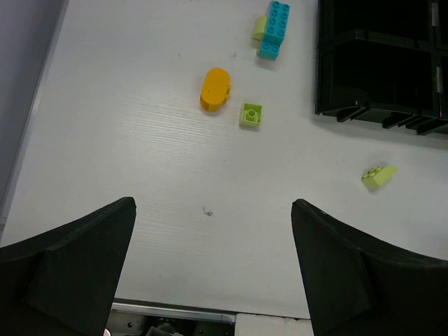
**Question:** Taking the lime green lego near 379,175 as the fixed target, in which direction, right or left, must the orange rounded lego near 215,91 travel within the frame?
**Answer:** Right.

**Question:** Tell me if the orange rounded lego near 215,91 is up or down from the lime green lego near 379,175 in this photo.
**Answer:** Up.

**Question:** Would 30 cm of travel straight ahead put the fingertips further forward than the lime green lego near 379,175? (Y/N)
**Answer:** Y.

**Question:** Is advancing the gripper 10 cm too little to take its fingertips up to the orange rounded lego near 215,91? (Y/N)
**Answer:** Y.

